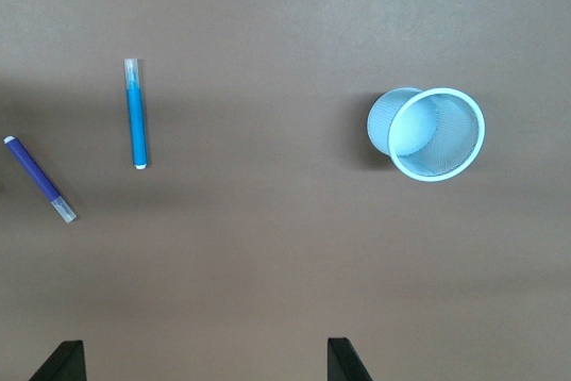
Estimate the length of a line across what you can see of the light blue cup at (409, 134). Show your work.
True size ≈ 11.1 cm
Edge pixels: (369, 134), (484, 134)
Size in the image = 484 - 369 = 115 px
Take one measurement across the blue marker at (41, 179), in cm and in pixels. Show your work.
True size ≈ 13.2 cm
Edge pixels: (7, 136), (72, 219)
Size in the image = √((72 - 7)² + (219 - 136)²) = 105 px
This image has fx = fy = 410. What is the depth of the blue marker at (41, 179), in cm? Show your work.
Distance = focal length · true size / size in the image = 410 · 13.2 / 105 = 51.5 cm
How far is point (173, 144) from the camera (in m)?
0.513
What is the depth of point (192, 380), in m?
0.630
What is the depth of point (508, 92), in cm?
46.2
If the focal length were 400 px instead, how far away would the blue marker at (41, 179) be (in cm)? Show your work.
Distance = focal length · true size / size in the image = 400 · 13.2 / 105 = 50.3 cm
